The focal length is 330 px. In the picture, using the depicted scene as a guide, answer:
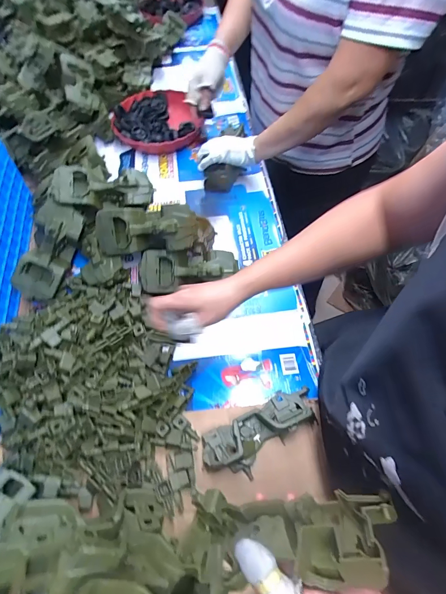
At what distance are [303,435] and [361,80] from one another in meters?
0.549

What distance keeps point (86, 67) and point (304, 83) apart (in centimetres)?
59.1

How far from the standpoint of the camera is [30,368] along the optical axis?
482mm

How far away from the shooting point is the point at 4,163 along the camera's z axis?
63.4cm

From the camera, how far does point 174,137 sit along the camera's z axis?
0.823 m

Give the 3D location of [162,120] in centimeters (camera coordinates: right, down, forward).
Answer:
(-16.7, -48.9, 90.7)

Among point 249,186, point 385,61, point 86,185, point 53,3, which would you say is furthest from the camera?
point 53,3

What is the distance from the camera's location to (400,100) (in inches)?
45.20

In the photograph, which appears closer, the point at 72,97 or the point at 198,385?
the point at 198,385

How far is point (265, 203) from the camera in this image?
741 millimetres

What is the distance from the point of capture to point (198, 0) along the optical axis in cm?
113.4

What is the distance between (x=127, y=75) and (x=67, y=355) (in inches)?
32.34

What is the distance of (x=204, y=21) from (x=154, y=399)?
1.298 metres

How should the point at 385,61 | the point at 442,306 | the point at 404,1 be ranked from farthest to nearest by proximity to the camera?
1. the point at 385,61
2. the point at 404,1
3. the point at 442,306

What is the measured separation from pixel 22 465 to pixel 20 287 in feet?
0.956

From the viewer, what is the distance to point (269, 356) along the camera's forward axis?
56.6cm

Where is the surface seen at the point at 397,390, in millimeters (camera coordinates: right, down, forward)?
(124, 66, 234)

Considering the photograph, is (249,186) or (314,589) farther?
(249,186)

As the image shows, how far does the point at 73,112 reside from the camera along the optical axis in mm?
810

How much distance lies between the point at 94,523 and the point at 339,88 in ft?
2.263

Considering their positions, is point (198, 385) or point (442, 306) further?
point (198, 385)

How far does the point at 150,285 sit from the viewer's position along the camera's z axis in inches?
23.31

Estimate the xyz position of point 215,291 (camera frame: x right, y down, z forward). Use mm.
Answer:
(-9, -7, 407)
